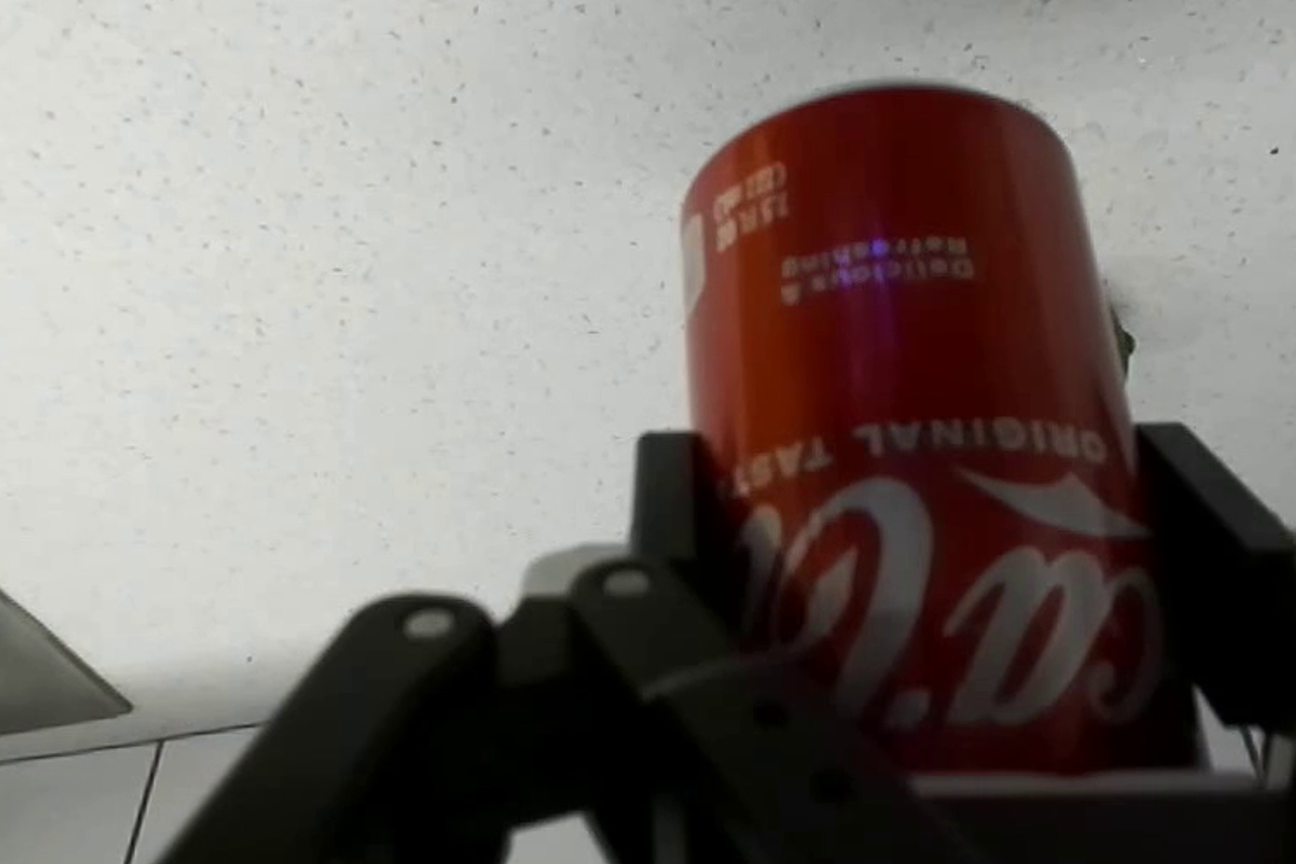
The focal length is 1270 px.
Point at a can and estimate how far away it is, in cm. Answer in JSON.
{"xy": [889, 287], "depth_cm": 14.8}
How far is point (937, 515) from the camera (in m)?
0.133
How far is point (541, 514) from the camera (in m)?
0.602
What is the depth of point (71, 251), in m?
0.479
